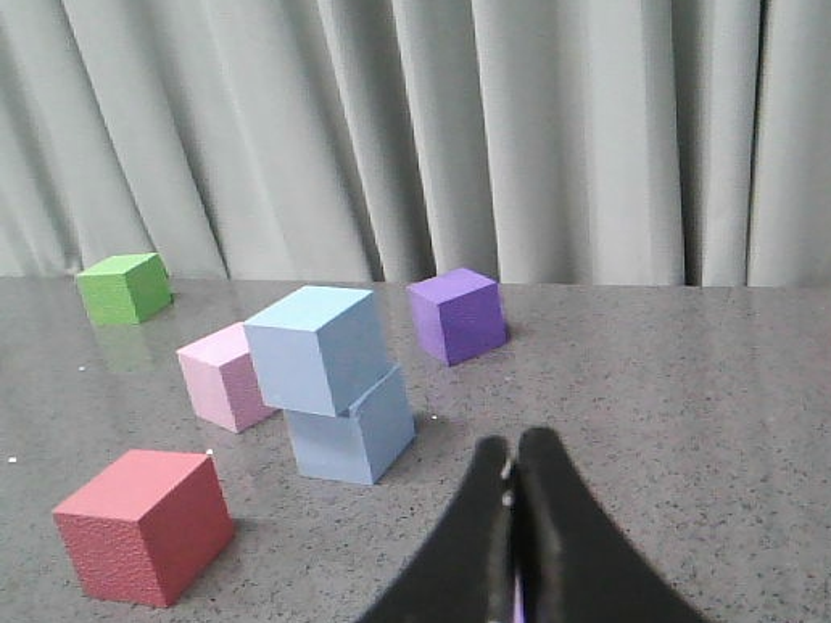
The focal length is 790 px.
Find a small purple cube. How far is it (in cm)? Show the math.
Position in the image: (456, 306)
Opposite edges: (417, 329), (499, 302)
Span in the image = √((499 − 417)² + (329 − 302)²) = 86 px
Physical span ≈ 7.7 cm
Distance = focal length × physical span / span in the image = 790 × 7.7 / 86 = 70.7 cm
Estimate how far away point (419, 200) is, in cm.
89.4
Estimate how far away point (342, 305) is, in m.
0.507
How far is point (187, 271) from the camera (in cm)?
98.9
